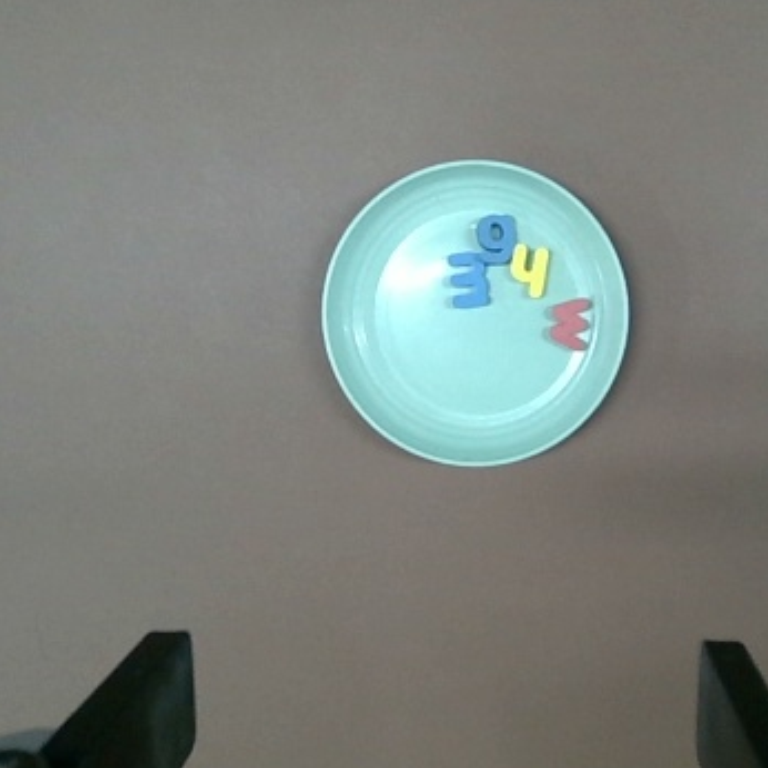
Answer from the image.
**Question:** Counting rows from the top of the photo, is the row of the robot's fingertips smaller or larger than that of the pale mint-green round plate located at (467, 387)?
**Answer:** Larger.

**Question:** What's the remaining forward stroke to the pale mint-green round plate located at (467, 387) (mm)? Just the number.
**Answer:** 422

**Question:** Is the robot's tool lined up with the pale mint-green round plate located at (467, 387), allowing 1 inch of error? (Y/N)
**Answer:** Y.

